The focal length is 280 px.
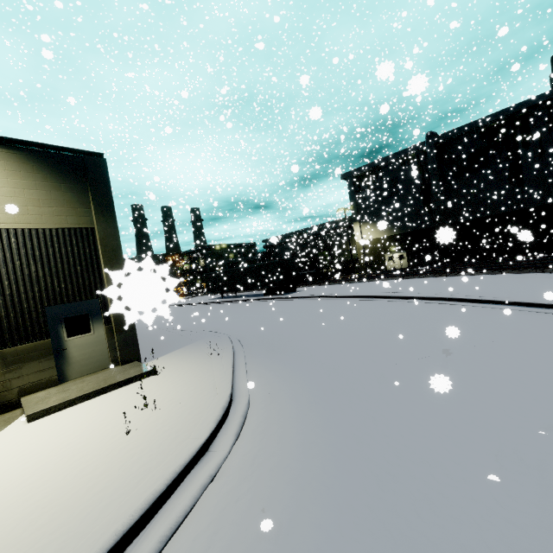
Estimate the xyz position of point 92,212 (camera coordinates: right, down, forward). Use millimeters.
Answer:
(-6542, -2252, 9805)

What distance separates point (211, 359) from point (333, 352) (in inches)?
166

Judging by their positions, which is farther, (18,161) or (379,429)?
(18,161)

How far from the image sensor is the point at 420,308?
13531 millimetres

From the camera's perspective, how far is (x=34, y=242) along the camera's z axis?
8.62 meters

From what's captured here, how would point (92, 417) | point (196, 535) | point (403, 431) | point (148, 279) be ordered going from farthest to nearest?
point (92, 417) → point (403, 431) → point (196, 535) → point (148, 279)

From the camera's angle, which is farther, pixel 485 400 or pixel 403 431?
pixel 485 400

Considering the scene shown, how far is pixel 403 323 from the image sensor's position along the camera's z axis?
11.2 metres

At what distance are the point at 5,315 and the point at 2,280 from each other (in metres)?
1.03

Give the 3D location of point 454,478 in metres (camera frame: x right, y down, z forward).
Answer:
(2.29, 2.58, 3.54)

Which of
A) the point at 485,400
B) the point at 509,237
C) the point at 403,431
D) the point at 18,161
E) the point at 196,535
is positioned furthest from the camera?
the point at 509,237

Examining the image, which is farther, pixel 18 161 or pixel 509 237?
pixel 509 237

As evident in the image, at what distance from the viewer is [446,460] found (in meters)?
3.83

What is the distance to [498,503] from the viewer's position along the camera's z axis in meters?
3.12

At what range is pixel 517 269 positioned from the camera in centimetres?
1978

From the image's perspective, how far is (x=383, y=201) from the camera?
40031mm

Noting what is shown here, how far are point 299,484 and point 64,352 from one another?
8.87m

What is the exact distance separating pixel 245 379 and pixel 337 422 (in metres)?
3.28

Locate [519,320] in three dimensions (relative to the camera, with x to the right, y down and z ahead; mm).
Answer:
(8213, 1473, 9336)

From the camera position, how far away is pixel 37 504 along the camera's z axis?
3895 mm

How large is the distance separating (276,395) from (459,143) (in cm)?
3906

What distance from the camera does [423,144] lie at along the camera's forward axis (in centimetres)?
3472

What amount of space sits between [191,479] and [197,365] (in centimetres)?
521
